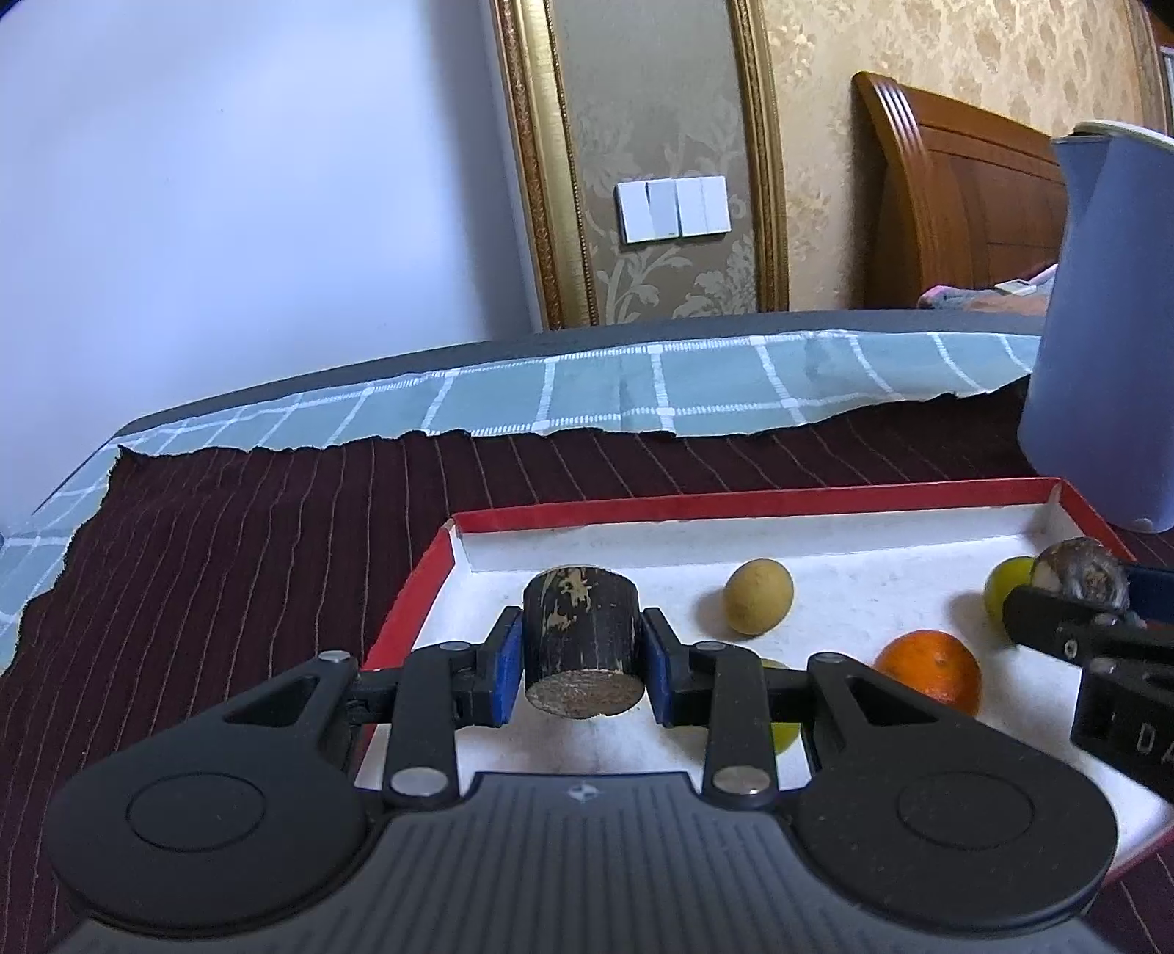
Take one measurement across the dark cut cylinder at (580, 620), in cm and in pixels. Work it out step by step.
True size ≈ 4.0 cm
Endpoints: (577, 566), (586, 717)
Size in pixels = √((586 − 577)² + (717 − 566)²) = 151 px
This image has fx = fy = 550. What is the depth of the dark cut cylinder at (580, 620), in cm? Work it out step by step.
Depth = focal length × true size ÷ size in pixels = 550 × 4.0 ÷ 151 = 14.6 cm
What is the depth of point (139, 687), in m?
0.208
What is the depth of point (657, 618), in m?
0.134
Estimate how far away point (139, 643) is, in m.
0.235
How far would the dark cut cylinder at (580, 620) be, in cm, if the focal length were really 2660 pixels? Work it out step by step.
Depth = focal length × true size ÷ size in pixels = 2660 × 4.0 ÷ 151 = 70.5 cm
